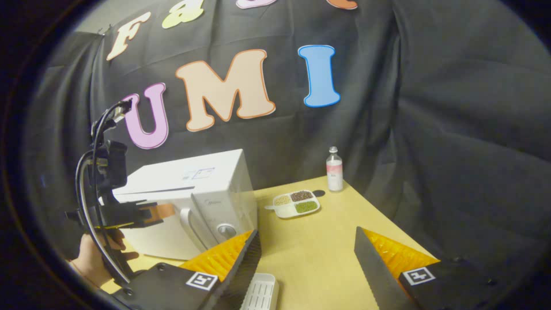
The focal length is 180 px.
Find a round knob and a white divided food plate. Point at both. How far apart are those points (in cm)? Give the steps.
Round knob: pixel (225, 230), depth ≈ 34.2 cm
White divided food plate: pixel (294, 204), depth ≈ 63.8 cm
Difference across the image ≈ 13.8 cm
Depth difference = 63.8 − 34.2 = 29.6 cm
Distance = √(difference across the image² + depth difference²) = √(13.8² + 29.6²) = 32.7 cm
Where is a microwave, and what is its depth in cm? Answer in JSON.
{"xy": [202, 184], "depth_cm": 34.8}
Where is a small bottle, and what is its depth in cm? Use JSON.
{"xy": [335, 182], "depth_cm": 68.1}
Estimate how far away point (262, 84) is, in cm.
63.5
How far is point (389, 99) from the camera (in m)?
0.765
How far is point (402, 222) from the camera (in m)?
0.905
